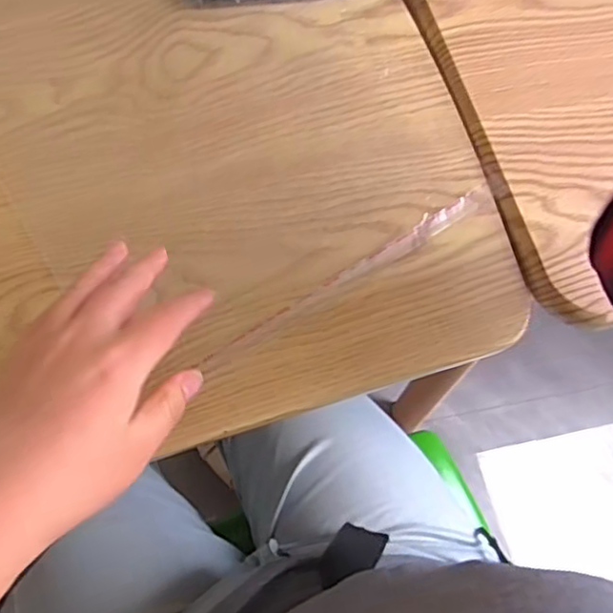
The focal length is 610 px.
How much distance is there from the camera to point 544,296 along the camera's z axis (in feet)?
1.456

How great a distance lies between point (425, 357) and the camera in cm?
41.3

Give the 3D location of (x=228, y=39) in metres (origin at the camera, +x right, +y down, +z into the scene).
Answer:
(-0.063, -0.214, 0.474)

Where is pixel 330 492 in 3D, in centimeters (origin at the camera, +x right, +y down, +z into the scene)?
(1.7, 16.3, 56.4)

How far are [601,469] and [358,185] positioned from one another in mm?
976

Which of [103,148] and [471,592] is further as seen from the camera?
[103,148]

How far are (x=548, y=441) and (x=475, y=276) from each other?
2.975 ft

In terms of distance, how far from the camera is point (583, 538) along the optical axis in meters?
1.240

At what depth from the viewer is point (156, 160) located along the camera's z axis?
0.432 metres

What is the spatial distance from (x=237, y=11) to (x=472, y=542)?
488 millimetres

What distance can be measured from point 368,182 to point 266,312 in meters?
0.127

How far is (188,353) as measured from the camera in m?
0.390

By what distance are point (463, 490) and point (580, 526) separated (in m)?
0.654

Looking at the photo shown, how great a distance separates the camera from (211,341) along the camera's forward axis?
39.4 centimetres

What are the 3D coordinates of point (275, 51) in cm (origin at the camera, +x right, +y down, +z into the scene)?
(-2.6, -20.5, 47.8)

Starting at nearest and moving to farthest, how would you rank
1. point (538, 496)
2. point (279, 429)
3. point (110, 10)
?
point (110, 10) < point (279, 429) < point (538, 496)

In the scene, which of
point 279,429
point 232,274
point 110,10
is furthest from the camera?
point 279,429

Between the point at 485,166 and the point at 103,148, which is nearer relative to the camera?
the point at 103,148

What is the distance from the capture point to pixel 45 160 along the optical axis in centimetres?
41.4

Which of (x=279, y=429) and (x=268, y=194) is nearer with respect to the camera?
(x=268, y=194)

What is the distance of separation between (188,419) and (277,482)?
241mm

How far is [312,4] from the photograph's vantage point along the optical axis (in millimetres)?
499

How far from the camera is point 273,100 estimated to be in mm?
462
